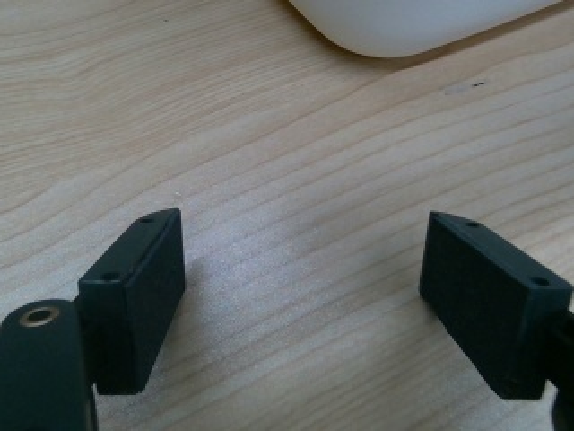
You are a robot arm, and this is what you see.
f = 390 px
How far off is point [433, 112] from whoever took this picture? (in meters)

approx. 0.142m

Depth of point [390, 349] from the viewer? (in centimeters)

approx. 10.1cm

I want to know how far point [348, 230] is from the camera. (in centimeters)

approx. 11.7cm

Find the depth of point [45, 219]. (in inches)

approx. 4.4in

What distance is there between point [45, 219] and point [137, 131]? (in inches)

approx. 1.6in

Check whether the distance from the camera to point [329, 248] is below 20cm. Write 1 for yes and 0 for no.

1

